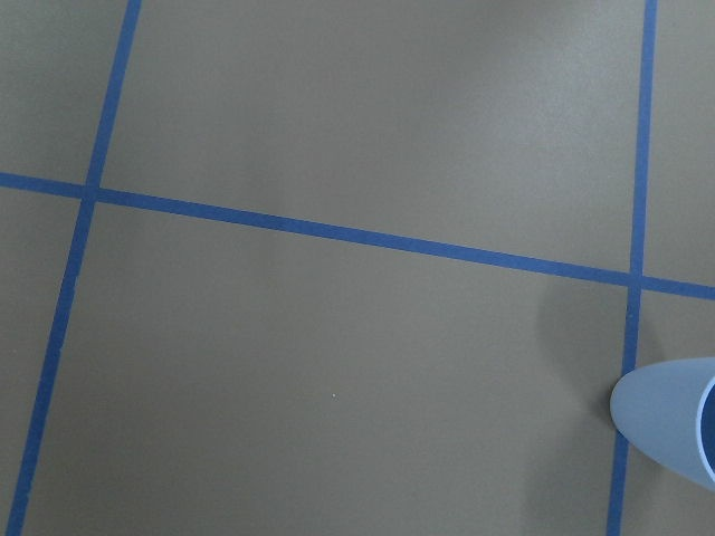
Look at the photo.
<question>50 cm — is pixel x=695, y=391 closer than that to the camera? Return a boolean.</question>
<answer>true</answer>
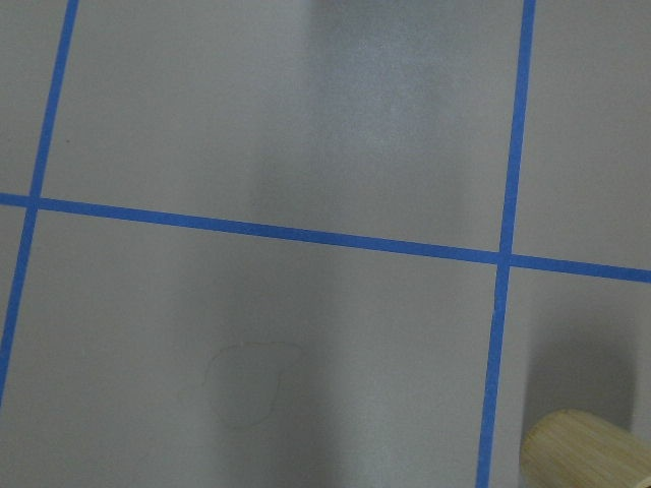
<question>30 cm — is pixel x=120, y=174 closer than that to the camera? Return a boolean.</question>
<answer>false</answer>
